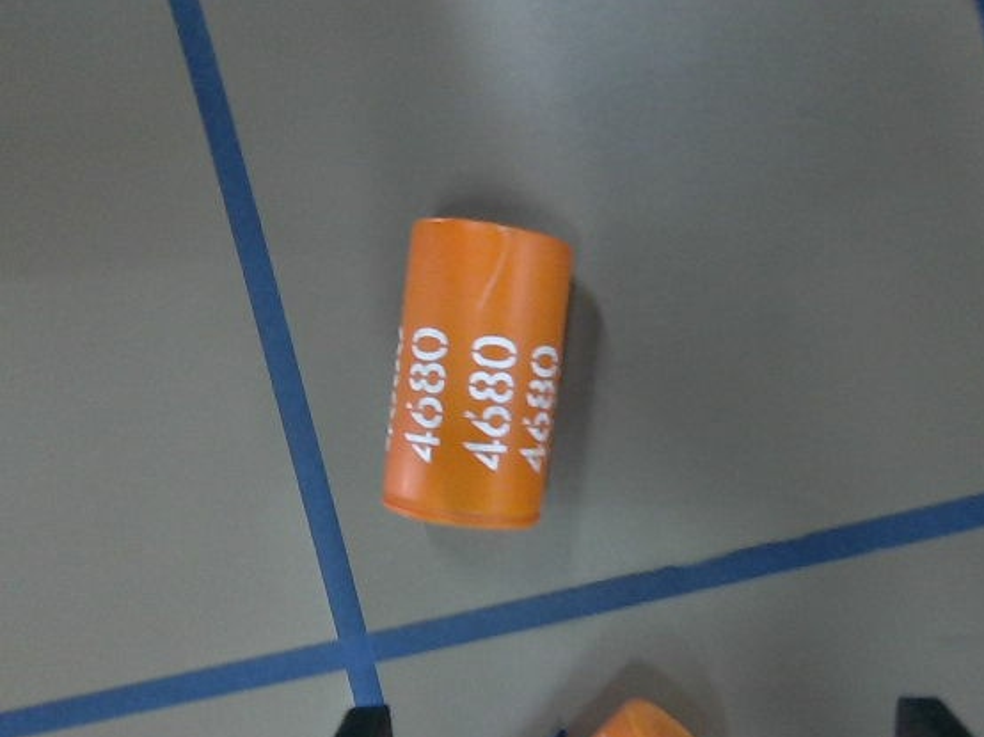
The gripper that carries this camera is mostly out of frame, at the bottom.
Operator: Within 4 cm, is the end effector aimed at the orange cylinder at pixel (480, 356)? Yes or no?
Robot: no
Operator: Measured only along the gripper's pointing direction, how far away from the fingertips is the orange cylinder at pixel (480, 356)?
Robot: 6.8 cm
